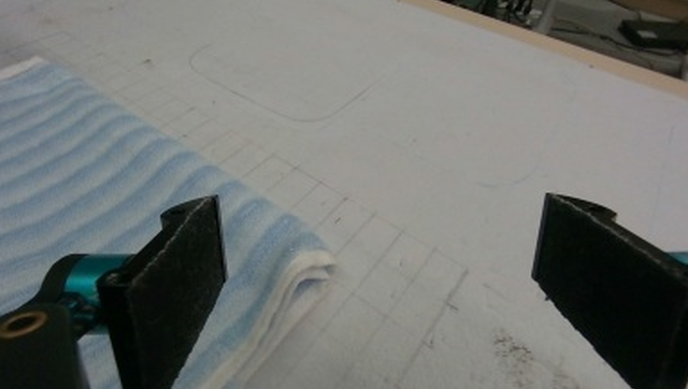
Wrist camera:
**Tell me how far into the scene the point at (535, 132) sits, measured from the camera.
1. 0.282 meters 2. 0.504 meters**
1

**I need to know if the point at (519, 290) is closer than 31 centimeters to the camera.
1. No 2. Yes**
2

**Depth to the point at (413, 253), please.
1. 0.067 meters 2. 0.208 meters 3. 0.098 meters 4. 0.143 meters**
2

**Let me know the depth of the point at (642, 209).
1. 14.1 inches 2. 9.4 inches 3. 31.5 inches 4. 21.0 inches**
2

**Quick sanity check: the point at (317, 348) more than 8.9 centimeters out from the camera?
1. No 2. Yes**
2

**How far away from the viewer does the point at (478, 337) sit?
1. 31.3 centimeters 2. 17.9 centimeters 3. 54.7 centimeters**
2

